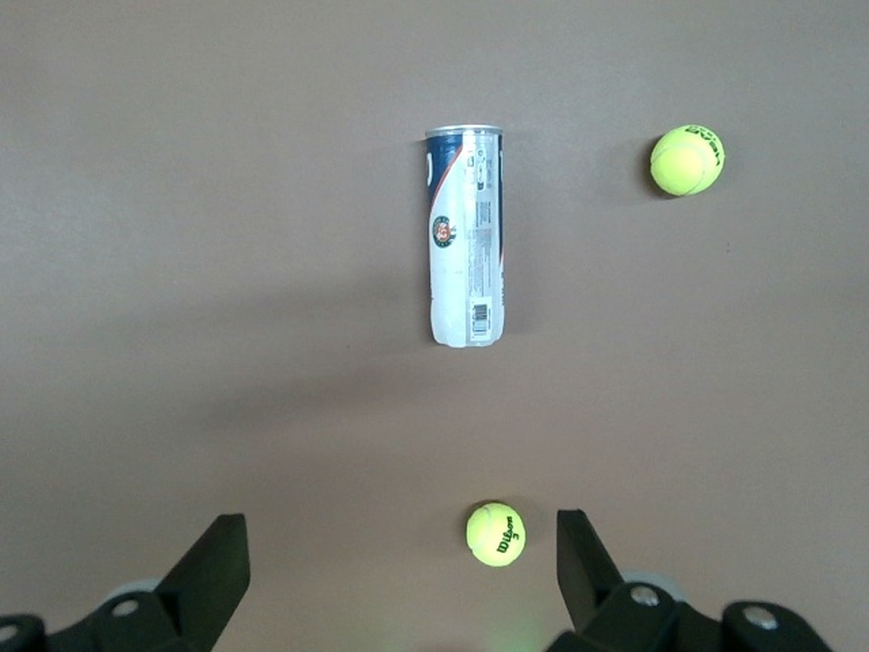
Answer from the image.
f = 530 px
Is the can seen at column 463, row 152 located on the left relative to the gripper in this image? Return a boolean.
false
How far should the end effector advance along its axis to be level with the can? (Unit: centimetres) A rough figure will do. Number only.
33
